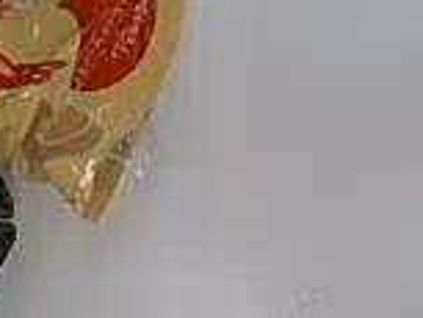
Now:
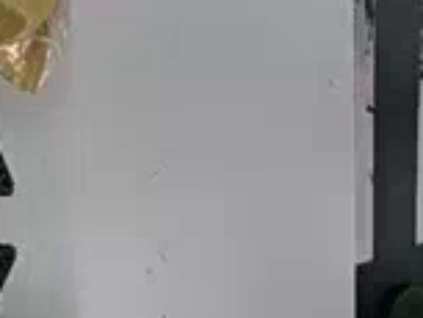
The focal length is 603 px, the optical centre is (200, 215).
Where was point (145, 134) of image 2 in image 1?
[274, 169]
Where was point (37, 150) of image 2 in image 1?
[165, 197]
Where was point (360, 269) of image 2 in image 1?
out of view
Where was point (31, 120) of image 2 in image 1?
[157, 163]
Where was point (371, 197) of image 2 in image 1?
out of view
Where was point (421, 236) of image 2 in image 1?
out of view
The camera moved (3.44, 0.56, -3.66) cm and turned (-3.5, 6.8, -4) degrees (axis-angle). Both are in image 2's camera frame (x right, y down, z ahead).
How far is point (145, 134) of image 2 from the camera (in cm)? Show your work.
Same point in image 1: (274, 169)
Lens distortion: small
Without the rotation = (274, 169) rotated by (3.5, -6.8, 4) degrees = (207, 135)
Shift in x = 207 − 145 = 62 px
Pixels from centre = 207 − 200 = 7 px
Depth = (focal length × move right − pixels from centre × move ahead) / shift = (603 × 3.44 − 7 × (-3.66)) / 62 = (2074.32 − (-25.62)) / 62 = 2099.94 / 62 = 33.9 cm
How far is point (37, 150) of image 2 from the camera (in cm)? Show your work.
Same point in image 1: (165, 197)
Lens distortion: small
Without the rotation = (165, 197) rotated by (3.5, -6.8, 4) degrees = (95, 155)
Shift in x = 95 − 37 = 58 px
Pixels from centre = 95 − 200 = -105 px
Depth = (focal length × move right − pixels from centre × move ahead) / shift = (603 × 3.44 − (-105) × (-3.66)) / 58 = (2074.32 − 384.3) / 58 = 1690.02 / 58 = 29.1 cm
